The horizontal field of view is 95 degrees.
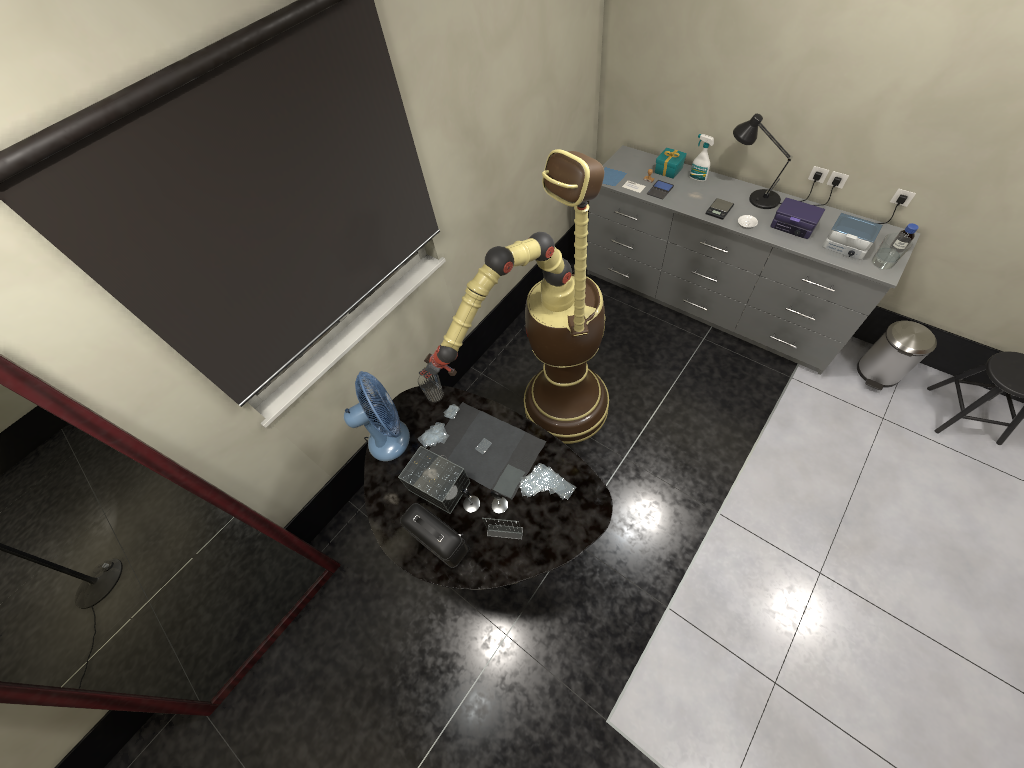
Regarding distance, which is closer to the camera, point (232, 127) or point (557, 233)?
point (232, 127)

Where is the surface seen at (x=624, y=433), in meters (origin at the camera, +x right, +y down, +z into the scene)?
(0.714, 0.314, 3.000)

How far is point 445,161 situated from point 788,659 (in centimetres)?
290.5

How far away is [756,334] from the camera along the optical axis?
3.14m

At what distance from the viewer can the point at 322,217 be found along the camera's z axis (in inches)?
72.29

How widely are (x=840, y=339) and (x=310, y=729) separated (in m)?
3.54

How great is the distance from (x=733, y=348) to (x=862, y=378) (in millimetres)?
787

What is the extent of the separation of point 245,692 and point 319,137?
2.66 m

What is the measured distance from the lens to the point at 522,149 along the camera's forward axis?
2.71 metres

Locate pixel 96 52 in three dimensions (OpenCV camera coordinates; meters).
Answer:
(-1.019, -0.813, 1.159)

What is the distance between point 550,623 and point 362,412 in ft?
4.83

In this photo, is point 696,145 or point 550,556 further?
point 696,145

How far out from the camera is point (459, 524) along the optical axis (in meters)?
2.02

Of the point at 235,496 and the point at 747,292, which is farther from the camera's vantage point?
the point at 747,292

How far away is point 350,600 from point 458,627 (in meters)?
0.63

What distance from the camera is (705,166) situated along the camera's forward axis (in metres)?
2.85

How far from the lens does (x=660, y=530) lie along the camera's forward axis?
2.66 metres

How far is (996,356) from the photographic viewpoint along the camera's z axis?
2534 millimetres

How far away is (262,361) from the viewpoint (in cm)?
192.4

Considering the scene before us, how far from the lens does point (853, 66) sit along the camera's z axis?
2.22 m

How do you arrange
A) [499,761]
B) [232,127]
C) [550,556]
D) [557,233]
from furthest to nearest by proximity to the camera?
[557,233], [499,761], [550,556], [232,127]

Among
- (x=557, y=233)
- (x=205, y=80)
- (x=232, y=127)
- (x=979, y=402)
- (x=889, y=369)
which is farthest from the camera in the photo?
(x=557, y=233)

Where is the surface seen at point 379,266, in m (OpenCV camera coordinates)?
(-0.616, -0.546, 2.197)
